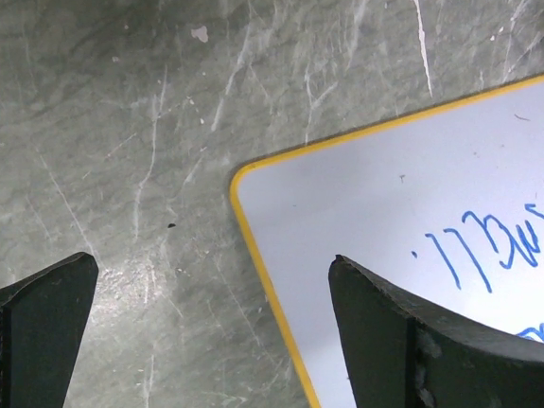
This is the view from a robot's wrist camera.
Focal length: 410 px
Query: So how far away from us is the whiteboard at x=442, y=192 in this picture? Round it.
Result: 35 centimetres
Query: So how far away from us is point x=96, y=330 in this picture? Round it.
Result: 32 centimetres
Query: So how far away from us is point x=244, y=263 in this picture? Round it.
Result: 35 centimetres
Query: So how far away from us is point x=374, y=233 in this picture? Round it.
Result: 33 centimetres
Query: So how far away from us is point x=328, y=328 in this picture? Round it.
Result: 32 centimetres
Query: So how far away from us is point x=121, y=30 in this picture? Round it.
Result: 28 centimetres
